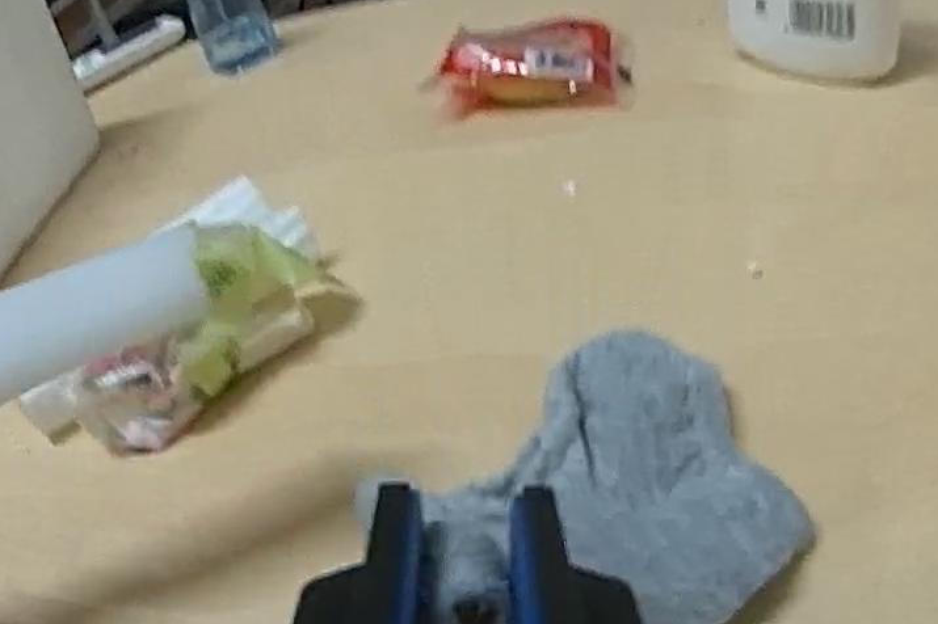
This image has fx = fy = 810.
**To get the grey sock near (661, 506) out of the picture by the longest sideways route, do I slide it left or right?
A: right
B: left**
B

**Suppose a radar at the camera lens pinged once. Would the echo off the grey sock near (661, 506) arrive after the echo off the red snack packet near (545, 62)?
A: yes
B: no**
B

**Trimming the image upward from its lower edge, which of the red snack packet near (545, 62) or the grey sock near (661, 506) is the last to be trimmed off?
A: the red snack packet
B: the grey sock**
A

